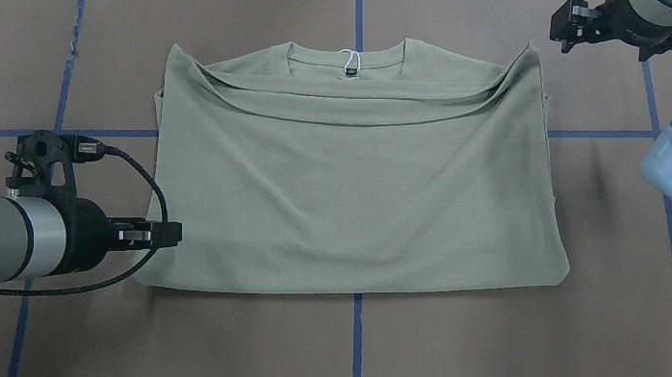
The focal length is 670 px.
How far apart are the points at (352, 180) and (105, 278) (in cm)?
32.8
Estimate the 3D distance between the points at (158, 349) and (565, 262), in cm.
49.6
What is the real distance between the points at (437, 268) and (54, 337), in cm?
46.2
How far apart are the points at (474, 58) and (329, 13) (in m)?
0.219
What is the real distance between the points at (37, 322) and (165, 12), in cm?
46.4
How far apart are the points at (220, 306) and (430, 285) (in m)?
0.256
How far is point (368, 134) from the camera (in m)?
0.890
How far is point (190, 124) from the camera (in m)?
0.882
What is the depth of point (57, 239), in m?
0.603
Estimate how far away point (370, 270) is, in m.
0.821
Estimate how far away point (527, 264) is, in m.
0.814
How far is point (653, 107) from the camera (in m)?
0.918
